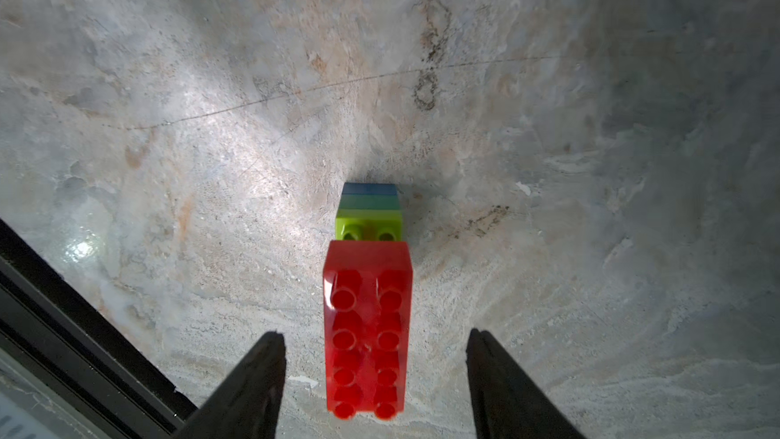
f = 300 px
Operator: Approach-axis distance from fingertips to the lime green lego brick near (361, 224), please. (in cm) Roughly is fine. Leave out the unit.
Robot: 6
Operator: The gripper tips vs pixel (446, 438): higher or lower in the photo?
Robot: higher
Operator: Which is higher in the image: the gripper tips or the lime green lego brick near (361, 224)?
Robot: the lime green lego brick near (361, 224)
